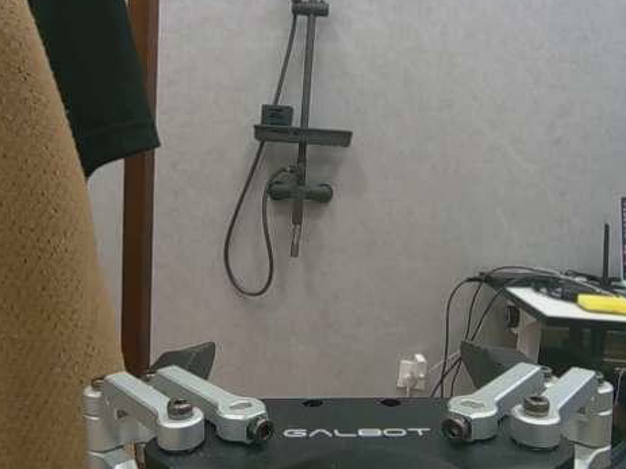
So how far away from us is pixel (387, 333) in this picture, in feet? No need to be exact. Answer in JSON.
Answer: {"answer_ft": 6}
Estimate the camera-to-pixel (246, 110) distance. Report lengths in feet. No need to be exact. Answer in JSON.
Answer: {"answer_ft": 5}
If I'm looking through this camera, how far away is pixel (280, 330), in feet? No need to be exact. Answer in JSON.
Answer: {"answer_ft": 6}
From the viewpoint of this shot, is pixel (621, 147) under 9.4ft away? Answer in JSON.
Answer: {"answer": true}
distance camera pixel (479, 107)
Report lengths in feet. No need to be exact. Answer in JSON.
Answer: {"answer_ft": 5}
